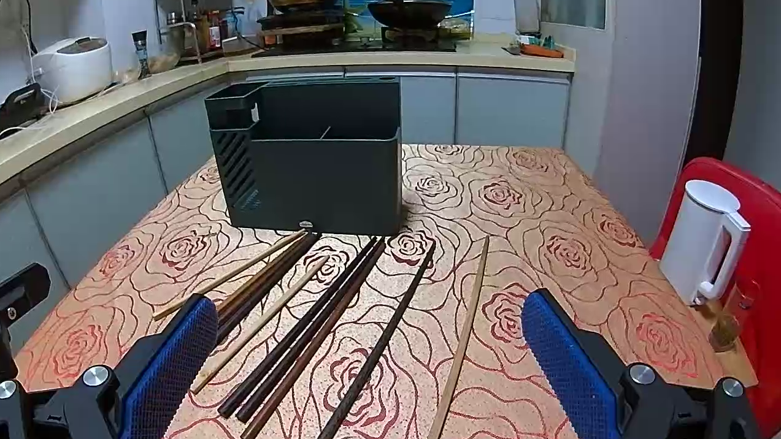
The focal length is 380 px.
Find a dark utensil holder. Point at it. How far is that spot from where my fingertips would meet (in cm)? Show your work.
Where the fingertips would meet: pixel (373, 295), depth ≈ 12.9 cm
Dark utensil holder: pixel (306, 153), depth ≈ 38.7 cm
Ahead = object depth − fingertip depth = 38.7 − 12.9 = 25.8 cm
Right of the fingertips ≈ -6.7 cm
Down from the fingertips ≈ -7.6 cm
Total distance = √(ahead² + right² + down²) = √(25.8² + (-6.7)² + (-7.6)²) = 27.7 cm
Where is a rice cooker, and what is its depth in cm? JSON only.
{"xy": [71, 70], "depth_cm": 84.7}
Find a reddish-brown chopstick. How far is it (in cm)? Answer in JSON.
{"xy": [251, 430], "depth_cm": 20.7}
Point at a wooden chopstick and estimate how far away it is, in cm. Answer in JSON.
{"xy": [477, 289], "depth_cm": 33.1}
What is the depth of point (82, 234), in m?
0.674
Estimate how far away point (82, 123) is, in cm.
65.1
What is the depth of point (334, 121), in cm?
41.3
